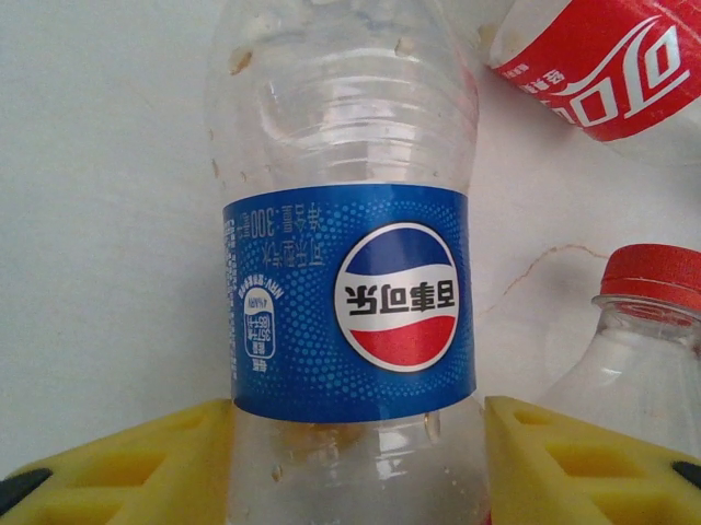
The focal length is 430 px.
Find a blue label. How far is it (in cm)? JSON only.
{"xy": [352, 300], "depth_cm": 7.8}
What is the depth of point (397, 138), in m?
0.084
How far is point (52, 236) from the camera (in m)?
0.116
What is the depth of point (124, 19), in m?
0.125
